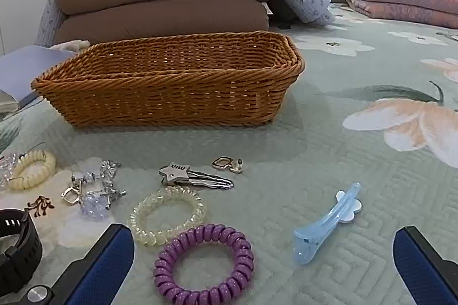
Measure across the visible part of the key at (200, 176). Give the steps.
Real span ≈ 5.2 cm
Opposite edges: (159, 173), (229, 179)
Span in the image = √((229 − 159)² + (179 − 173)²) = 70 px
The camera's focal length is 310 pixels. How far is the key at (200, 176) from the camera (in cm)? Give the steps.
Depth = focal length × real span / span in the image = 310 × 5.2 / 70 = 23.0 cm
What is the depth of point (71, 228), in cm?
17.4
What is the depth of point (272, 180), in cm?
22.4
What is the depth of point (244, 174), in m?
0.230
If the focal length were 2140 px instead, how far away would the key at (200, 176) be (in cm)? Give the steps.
Depth = focal length × real span / span in the image = 2140 × 5.2 / 70 = 159.0 cm
